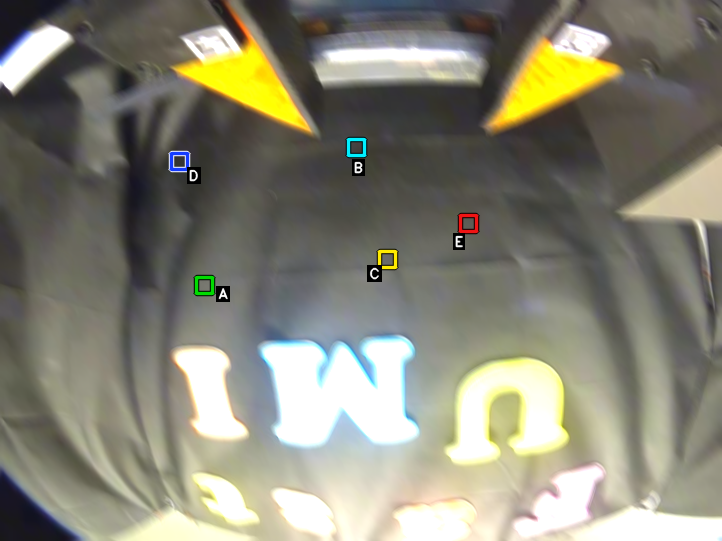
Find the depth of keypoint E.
76.7 cm
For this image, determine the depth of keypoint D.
86.2 cm
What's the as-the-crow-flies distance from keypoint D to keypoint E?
89.3 cm
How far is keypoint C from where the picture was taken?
77.5 cm
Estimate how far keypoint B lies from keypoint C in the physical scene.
35.5 cm
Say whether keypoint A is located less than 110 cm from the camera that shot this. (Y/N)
Y
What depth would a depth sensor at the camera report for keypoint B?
80.8 cm
